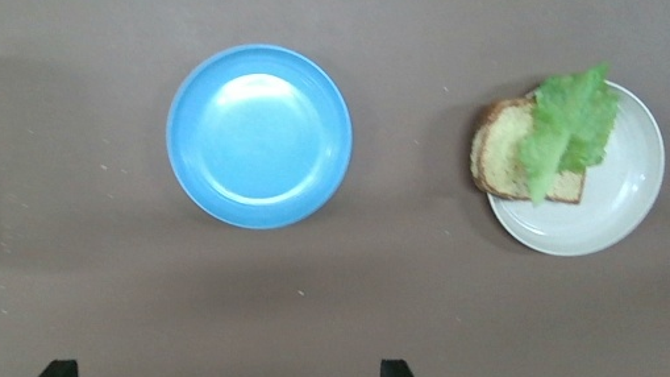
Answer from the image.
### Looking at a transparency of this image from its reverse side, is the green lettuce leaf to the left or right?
Left.

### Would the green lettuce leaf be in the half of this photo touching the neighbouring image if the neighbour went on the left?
No.

